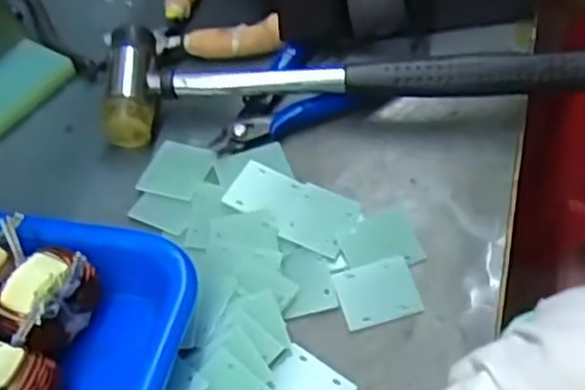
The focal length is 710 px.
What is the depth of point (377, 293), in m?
0.32
